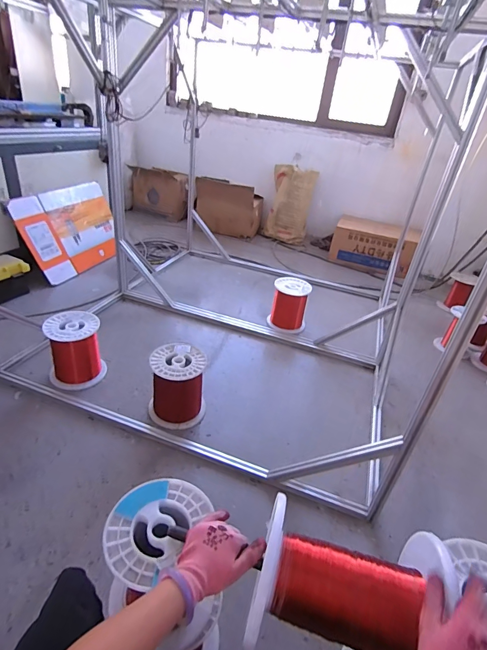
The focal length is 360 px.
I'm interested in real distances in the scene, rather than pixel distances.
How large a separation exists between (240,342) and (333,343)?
454 mm

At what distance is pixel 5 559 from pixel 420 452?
1.288 metres

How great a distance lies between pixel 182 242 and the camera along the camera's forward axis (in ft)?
9.000

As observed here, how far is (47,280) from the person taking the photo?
201.9 centimetres

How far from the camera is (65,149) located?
214.2 cm

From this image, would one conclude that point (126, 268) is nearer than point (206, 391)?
No

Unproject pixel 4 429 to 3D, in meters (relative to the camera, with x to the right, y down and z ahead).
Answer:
(-0.786, 0.344, 1.199)

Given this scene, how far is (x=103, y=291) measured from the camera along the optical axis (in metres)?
2.179

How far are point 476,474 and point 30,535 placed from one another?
1400mm

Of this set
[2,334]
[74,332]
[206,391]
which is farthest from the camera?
[2,334]

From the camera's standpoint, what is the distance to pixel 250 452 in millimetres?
1247

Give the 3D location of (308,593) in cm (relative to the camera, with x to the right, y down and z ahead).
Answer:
(8.5, 35.1, 47.7)

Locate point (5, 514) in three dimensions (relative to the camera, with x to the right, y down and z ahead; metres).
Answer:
(-0.635, 0.505, 0.972)

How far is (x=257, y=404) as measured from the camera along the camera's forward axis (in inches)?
58.23

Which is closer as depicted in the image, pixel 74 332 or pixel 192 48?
pixel 74 332

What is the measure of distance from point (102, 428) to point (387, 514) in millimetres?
957

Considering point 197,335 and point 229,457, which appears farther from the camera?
point 197,335

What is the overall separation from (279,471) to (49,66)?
2529mm

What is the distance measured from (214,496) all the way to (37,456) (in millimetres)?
559

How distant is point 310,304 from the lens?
83.85 inches

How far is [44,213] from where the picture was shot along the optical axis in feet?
6.717

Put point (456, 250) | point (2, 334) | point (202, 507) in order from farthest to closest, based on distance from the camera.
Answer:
point (456, 250) > point (2, 334) > point (202, 507)

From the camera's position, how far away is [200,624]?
0.641 metres
